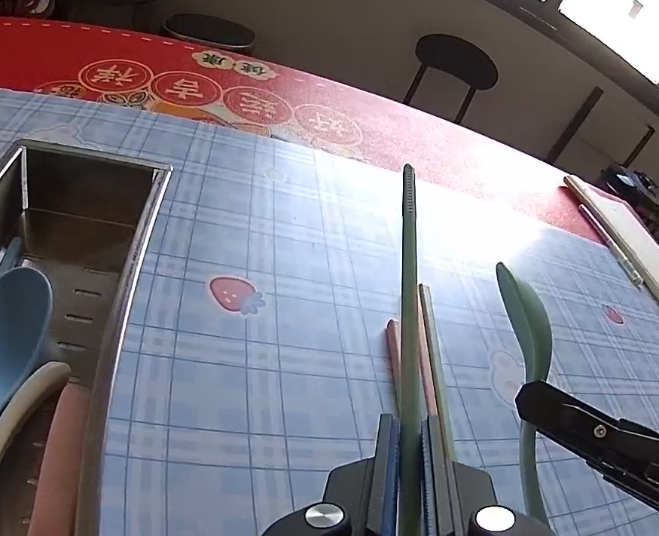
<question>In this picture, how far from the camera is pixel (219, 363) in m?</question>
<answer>0.207 m</answer>
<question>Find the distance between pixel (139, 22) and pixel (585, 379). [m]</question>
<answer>1.234 m</answer>
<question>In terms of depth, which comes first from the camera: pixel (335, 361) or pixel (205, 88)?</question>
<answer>Pixel (335, 361)</answer>
